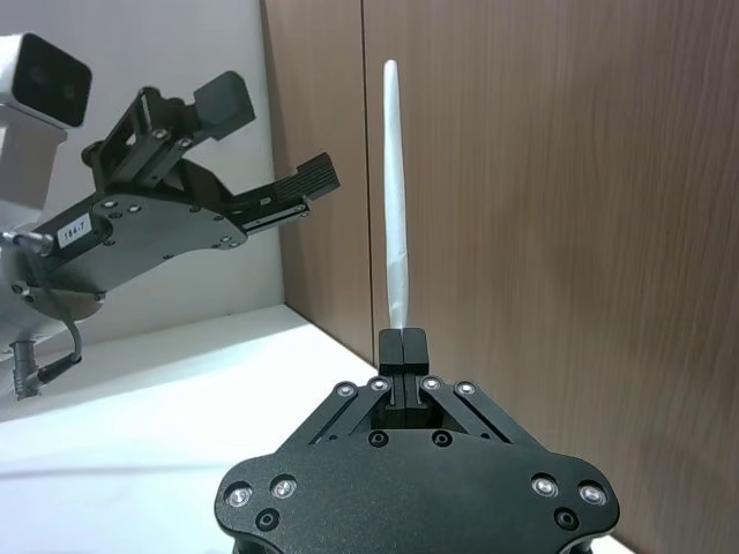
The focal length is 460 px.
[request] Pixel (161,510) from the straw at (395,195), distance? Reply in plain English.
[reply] About 0.405 m, straight-line.
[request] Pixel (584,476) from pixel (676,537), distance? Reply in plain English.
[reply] About 0.331 m, straight-line.
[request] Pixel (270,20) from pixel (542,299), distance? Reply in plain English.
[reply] About 0.692 m, straight-line.
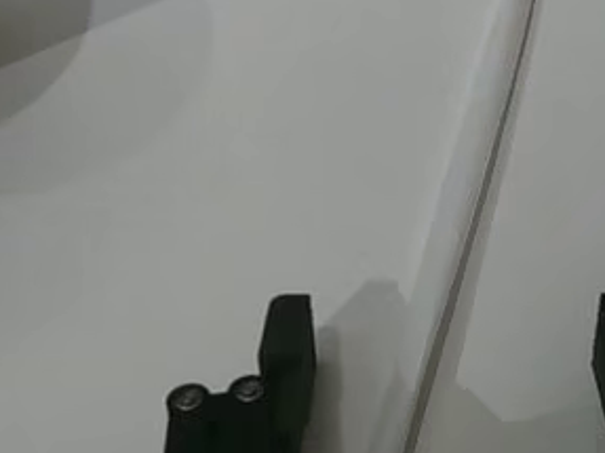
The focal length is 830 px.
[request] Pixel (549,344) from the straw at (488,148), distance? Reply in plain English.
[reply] About 0.054 m, straight-line.
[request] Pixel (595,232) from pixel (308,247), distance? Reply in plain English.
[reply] About 0.068 m, straight-line.
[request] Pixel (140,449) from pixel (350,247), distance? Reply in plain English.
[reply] About 0.064 m, straight-line.
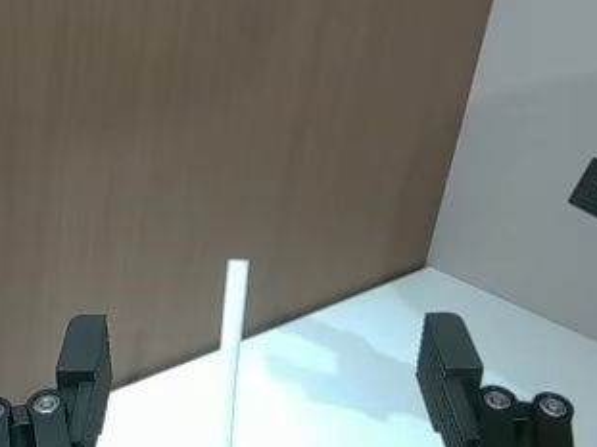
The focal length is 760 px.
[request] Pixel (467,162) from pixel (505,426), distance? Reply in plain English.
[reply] About 0.691 m, straight-line.
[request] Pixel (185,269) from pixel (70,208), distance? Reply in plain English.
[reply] About 0.125 m, straight-line.
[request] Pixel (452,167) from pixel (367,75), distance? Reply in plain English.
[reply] About 0.227 m, straight-line.
